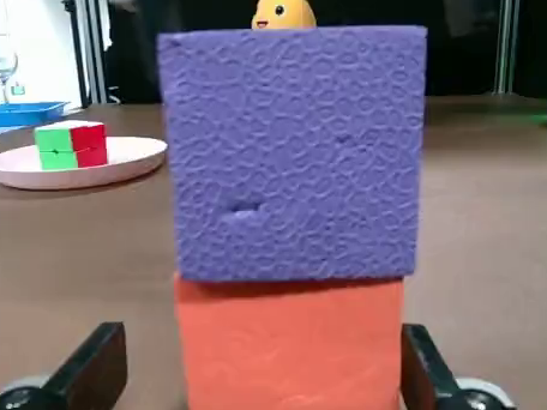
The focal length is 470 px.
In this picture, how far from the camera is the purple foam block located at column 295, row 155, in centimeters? Around 10.8 centimeters.
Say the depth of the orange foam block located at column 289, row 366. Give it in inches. Around 5.0 inches.
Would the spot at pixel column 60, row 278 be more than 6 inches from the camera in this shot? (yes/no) Yes.
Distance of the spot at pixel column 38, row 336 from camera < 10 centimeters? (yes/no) No.
